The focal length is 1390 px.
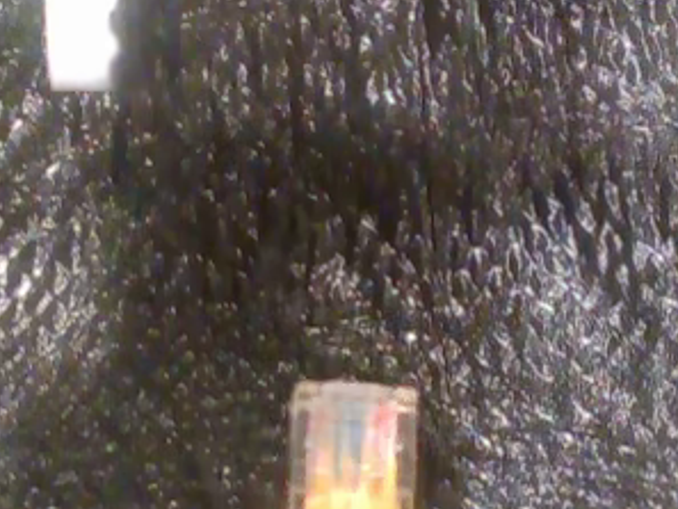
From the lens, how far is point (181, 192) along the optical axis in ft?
1.45

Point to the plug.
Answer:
(348, 482)

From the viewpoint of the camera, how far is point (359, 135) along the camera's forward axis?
1.457 feet

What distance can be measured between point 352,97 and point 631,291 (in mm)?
108

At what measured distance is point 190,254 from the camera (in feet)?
1.44

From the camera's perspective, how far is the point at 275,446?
432 millimetres

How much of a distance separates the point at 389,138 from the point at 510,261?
55 millimetres

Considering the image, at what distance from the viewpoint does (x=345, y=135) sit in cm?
44.4

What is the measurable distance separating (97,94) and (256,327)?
3.49 inches

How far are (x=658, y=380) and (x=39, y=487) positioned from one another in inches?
7.74

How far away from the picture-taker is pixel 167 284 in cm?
43.8

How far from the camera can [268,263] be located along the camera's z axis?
44.0 centimetres

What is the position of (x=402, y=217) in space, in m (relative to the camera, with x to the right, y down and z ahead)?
(0.020, -0.012, 0.442)

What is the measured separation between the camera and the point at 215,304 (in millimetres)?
438

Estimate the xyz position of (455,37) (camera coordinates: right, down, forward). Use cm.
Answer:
(3.7, -6.9, 44.6)
